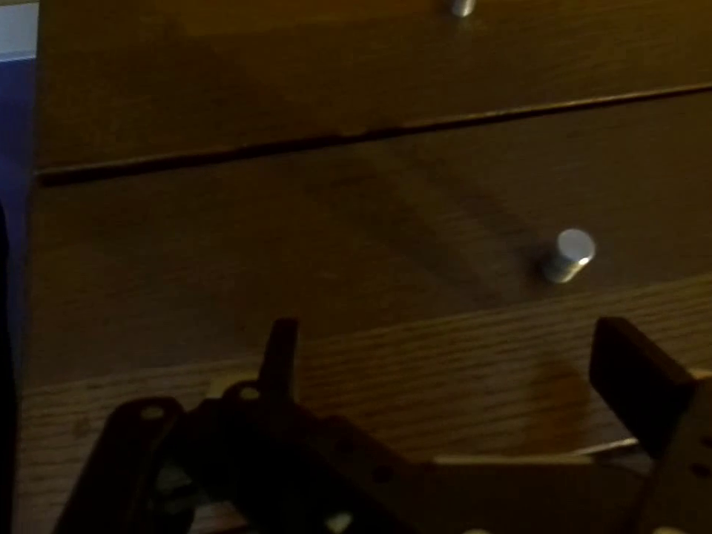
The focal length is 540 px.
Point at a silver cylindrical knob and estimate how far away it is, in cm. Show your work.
Pixel: (573, 253)
Edge pixels: (545, 277), (587, 234)
Size in the image = sqrt((587 - 545)^2 + (277 - 234)^2) = 60 px
Real size: about 1.9 cm
Depth = focal length * real size / size in the image = 540 * 1.9 / 60 = 17.1 cm
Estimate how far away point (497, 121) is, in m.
0.21
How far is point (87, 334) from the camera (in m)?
0.17
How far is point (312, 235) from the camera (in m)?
0.18
